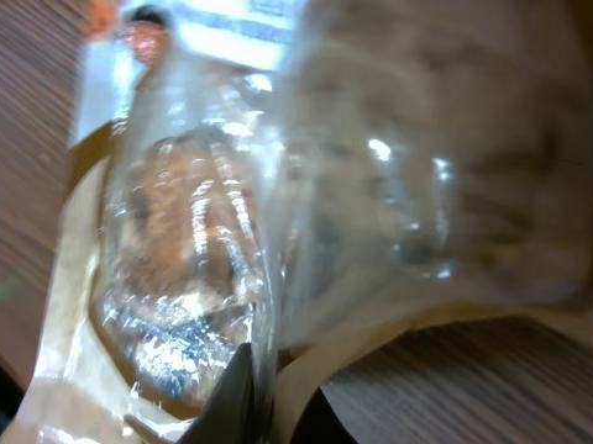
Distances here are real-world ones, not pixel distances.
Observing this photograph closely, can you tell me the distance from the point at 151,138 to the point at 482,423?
12.0 centimetres

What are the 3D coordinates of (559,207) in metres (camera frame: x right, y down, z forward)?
(0.049, -0.003, 0.077)

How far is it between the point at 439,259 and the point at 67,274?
0.156 metres

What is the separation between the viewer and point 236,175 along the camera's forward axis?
0.350 feet

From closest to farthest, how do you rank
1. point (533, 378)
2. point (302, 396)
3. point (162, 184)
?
point (302, 396), point (533, 378), point (162, 184)

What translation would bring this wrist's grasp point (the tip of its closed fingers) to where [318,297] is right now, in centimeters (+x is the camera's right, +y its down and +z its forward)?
(1.2, -1.5, 0.7)

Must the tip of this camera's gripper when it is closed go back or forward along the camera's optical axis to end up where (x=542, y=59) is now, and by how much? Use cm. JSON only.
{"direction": "back", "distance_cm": 2.5}

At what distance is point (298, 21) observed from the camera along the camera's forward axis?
0.085 metres

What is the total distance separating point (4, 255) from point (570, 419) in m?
0.266

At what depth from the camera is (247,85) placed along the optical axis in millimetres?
96

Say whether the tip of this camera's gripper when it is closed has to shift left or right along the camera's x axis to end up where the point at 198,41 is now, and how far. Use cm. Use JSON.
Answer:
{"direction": "left", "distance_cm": 1.7}

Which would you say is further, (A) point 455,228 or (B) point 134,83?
(B) point 134,83

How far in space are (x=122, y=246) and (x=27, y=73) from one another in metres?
0.077

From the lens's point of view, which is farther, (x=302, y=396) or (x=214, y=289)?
(x=214, y=289)

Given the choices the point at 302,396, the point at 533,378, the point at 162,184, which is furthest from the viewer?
the point at 162,184

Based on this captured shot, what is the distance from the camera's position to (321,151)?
0.092 metres

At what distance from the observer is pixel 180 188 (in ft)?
0.379

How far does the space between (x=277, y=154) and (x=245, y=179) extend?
0.013m

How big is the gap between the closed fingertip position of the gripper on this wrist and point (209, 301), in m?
0.036

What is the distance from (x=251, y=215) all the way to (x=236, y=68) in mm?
37

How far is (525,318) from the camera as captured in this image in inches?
3.58

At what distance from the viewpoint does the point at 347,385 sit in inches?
4.99

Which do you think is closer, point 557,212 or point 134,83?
point 557,212

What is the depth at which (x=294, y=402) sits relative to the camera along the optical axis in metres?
0.067

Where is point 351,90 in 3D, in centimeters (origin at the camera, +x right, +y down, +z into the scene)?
(1.1, -2.7, 8.4)

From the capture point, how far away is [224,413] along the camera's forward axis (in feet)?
0.205

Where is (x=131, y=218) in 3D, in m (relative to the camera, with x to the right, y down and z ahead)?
(-0.055, -0.001, 0.131)
